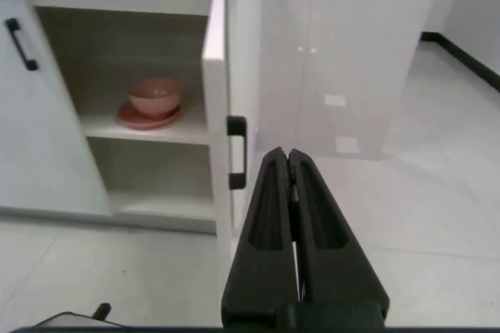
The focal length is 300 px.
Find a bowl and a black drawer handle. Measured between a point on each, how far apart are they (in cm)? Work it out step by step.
Bowl: pixel (153, 100), depth ~ 73.9 cm
Black drawer handle: pixel (11, 23), depth ~ 56.8 cm
Offset across the image ~ 23.7 cm
Depth offset = 73.9 - 56.8 = 17.1 cm
Distance = sqrt(offset across the image**2 + depth offset**2) = sqrt(23.7**2 + 17.1**2) = 29.2 cm
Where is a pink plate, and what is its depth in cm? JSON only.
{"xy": [134, 119], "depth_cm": 77.2}
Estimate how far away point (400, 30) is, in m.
1.06
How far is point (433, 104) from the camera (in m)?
1.68
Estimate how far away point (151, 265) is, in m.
0.90
